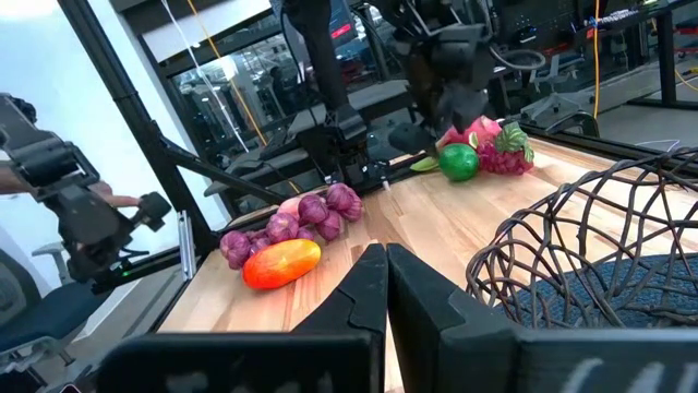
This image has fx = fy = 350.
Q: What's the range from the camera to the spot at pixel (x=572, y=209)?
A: 0.434 meters
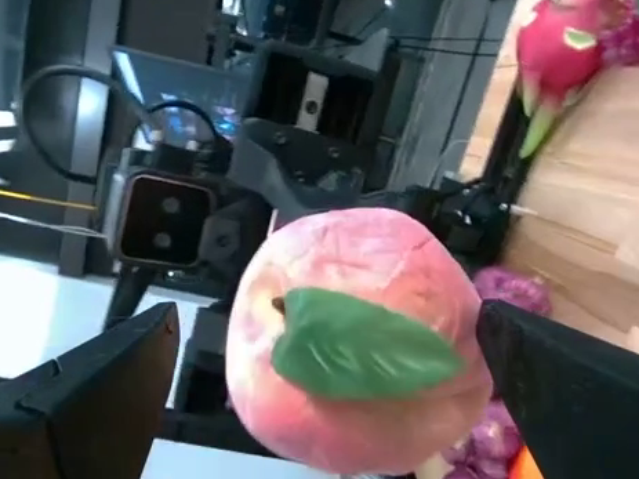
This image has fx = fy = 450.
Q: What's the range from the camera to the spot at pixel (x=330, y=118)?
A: 0.228 meters
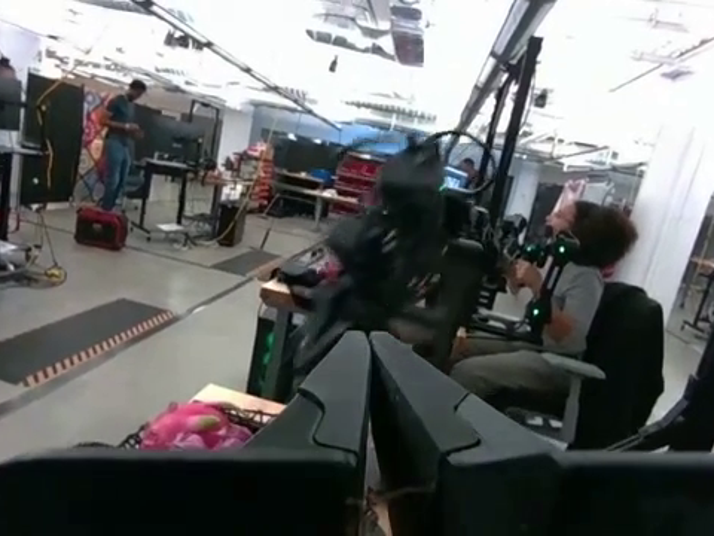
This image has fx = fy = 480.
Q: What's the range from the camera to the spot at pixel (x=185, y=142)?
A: 5.552 meters
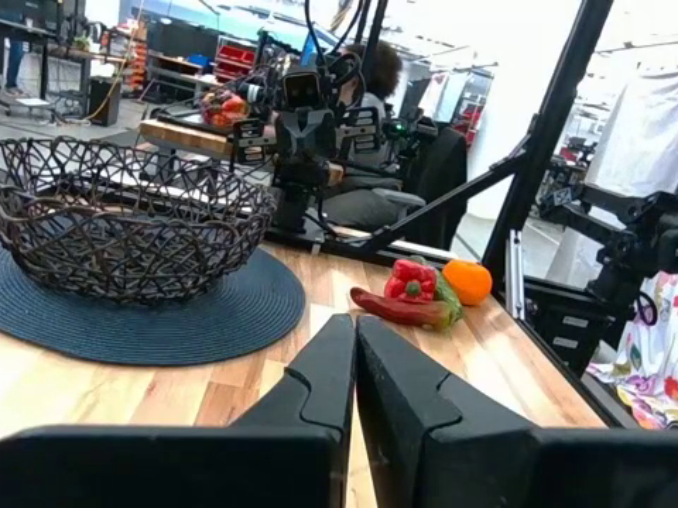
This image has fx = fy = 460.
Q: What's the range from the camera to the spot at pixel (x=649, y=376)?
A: 2.453 meters
